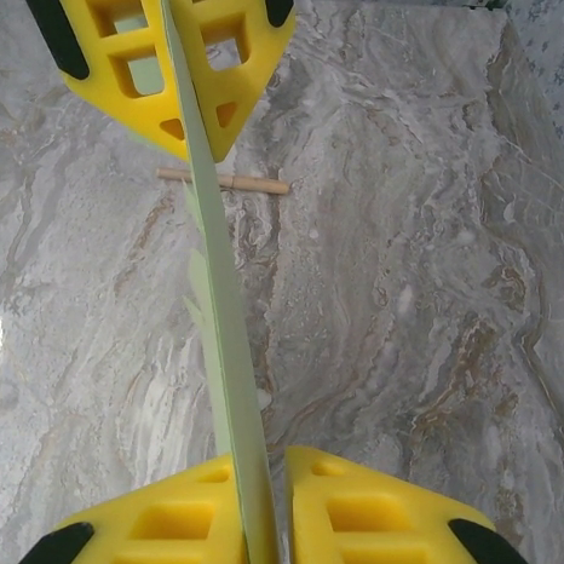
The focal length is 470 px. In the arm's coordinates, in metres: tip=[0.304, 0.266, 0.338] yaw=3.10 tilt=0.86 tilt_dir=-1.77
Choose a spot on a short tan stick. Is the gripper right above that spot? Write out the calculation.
Short tan stick: at (229, 182)
Spot straight below the gripper: (199, 489)
Error right in the picture ≈ 0.020 m
Error up in the picture ≈ 0.299 m
Picture right, in the arm's axes = (cos(yaw), sin(yaw)) = (cos(3.10), sin(3.10)) = (-0.999, 0.042)
Picture up, in the arm's axes = (-sin(yaw), cos(yaw)) = (-0.042, -0.999)
Move = error right · picture right + error up · picture up = 0.020 · (-0.999, 0.042) + 0.299 · (-0.042, -0.999) = (-0.033, -0.298) m
Goal = tip + move = (0.304, 0.266) + (-0.033, -0.298) = (0.271, -0.032) m
Distance to move = √((-0.033)² + (-0.298)²) = 0.300 m
Lined up (within 0.02 m)? 0.300 ≥ 0.02, so no
